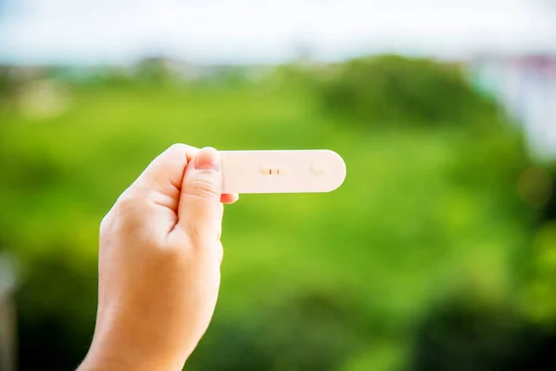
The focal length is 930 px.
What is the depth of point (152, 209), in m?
0.45
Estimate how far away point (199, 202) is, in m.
0.45
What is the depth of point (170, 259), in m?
0.43
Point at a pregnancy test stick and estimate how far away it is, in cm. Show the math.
Position in the image: (282, 171)
Edges: (222, 172), (345, 171)
Span in the image = √((345 − 222)² + (172 − 171)²) = 123 px
Real span ≈ 6.5 cm
Distance = focal length × real span ÷ span in the image = 930 × 6.5 ÷ 123 = 49.1 cm
